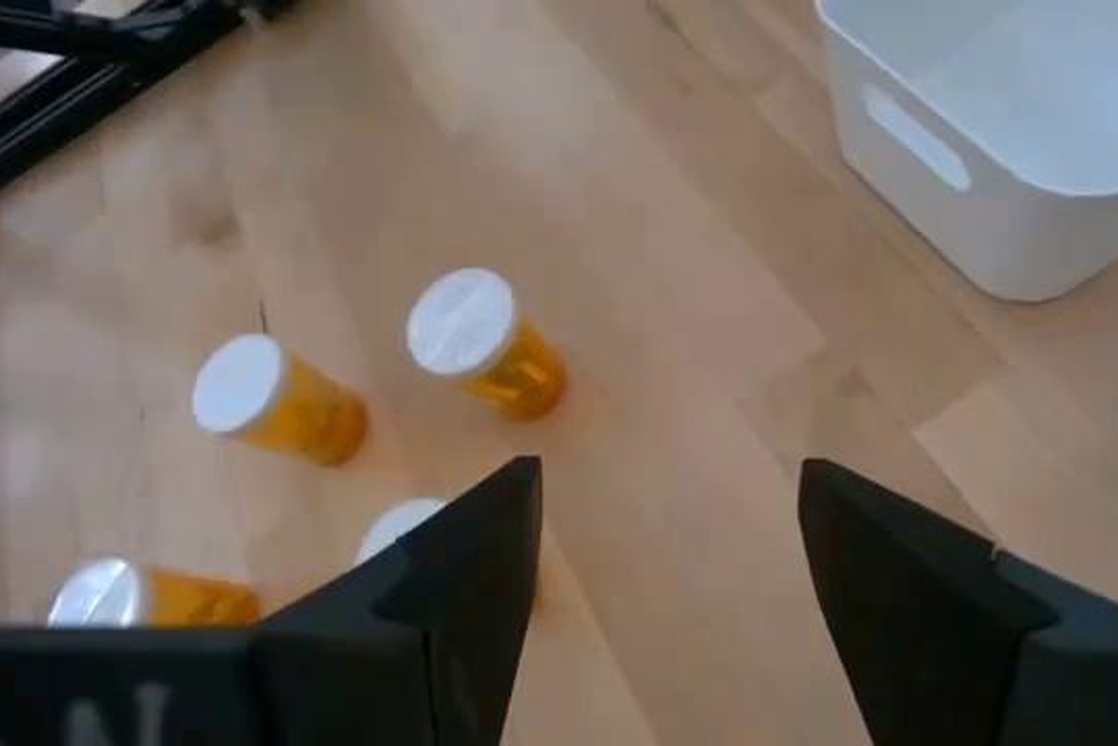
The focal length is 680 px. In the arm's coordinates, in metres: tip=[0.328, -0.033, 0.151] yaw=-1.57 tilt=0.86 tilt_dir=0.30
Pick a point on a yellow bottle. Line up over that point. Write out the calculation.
Yellow bottle: pixel (475, 345)
Going straight down, the gripper lands at: (783, 609)
Offset right in the image ~ -0.101 m
Offset up in the image ~ 0.093 m
Image right, in the arm's axes = (cos(yaw), sin(yaw)) = (cos(-1.57), sin(-1.57)) = (0.001, -1.000)
Image up, in the arm's axes = (-sin(yaw), cos(yaw)) = (1.000, 0.001)
Move = offset right * image right + offset up * image up = -0.101 * (0.001, -1.000) + 0.093 * (1.000, 0.001) = (0.093, 0.101) m
Target = tip + move = (0.328, -0.033) + (0.093, 0.101) = (0.421, 0.068) m
Length of the move = sqrt(0.093**2 + 0.101**2) = 0.137 m
Lined up already (within 0.02 m)? 0.137 >= 0.02, so no
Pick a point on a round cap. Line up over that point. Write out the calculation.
Round cap: pixel (102, 593)
Going straight down, the gripper lands at: (783, 609)
Offset right in the image ~ -0.263 m
Offset up in the image ~ 0.006 m
Image right, in the arm's axes = (cos(yaw), sin(yaw)) = (cos(-1.57), sin(-1.57)) = (0.001, -1.000)
Image up, in the arm's axes = (-sin(yaw), cos(yaw)) = (1.000, 0.001)
Move = offset right * image right + offset up * image up = -0.263 * (0.001, -1.000) + 0.006 * (1.000, 0.001) = (0.006, 0.263) m
Target = tip + move = (0.328, -0.033) + (0.006, 0.263) = (0.334, 0.230) m
Length of the move = sqrt(0.006**2 + 0.263**2) = 0.263 m
Lined up already (within 0.02 m)? 0.263 >= 0.02, so no
